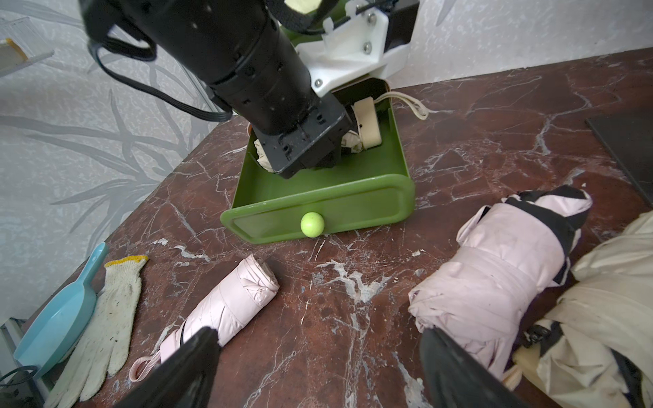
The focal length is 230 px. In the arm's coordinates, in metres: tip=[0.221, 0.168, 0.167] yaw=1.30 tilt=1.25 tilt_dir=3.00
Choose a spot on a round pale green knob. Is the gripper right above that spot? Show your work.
Round pale green knob: pixel (311, 224)
Where the gripper would land: (386, 393)
Gap right in the picture: about -0.038 m
Gap up in the picture: about 0.121 m
Picture right, in the arm's axes = (cos(yaw), sin(yaw)) = (cos(1.30), sin(1.30)) = (0.267, 0.964)
Picture up, in the arm's axes = (-sin(yaw), cos(yaw)) = (-0.964, 0.267)
Move = gap right * picture right + gap up * picture up = -0.038 * (0.267, 0.964) + 0.121 * (-0.964, 0.267) = (-0.127, -0.004) m
Target = tip + move = (0.221, 0.168) + (-0.127, -0.004) = (0.094, 0.164) m
Length of the move = sqrt((-0.127)^2 + (-0.004)^2) = 0.127 m
Lined up (within 0.02 m)? 0.127 >= 0.02, so no
